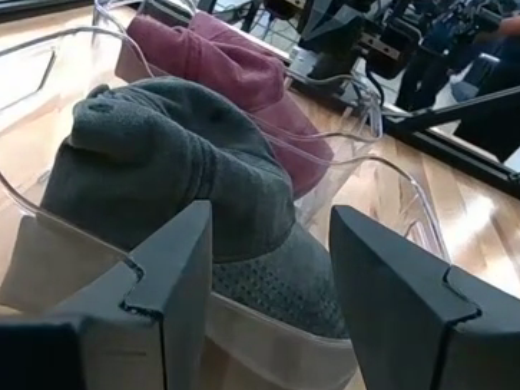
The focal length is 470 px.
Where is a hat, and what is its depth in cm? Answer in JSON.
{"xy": [204, 55], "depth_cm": 39.7}
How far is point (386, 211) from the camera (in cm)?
51.2
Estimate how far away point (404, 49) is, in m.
0.521
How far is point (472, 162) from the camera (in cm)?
82.8
